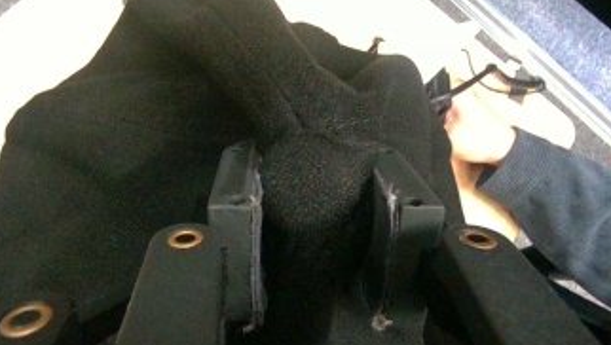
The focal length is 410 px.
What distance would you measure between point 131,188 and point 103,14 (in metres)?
0.384

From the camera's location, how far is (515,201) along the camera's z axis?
47.1 centimetres

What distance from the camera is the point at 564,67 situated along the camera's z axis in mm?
1369

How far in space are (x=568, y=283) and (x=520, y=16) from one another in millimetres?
1028

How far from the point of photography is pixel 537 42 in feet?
4.458

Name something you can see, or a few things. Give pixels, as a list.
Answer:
- cap (247, 124)

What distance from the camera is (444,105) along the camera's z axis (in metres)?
0.400

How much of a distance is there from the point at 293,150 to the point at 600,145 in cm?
157.4

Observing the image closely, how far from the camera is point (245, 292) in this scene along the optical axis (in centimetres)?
8.2

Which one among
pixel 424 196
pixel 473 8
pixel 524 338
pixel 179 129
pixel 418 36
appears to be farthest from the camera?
pixel 473 8

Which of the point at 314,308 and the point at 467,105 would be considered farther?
the point at 467,105

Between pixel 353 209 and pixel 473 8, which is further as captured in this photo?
pixel 473 8

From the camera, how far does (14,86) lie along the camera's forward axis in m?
0.401

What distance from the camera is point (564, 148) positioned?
1.532ft

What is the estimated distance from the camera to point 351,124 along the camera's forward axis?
105 mm

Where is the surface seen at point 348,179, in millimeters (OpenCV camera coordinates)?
(9, 1, 95)

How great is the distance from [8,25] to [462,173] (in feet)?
1.766

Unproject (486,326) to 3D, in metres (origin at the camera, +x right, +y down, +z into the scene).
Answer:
(0.025, 0.021, 0.059)
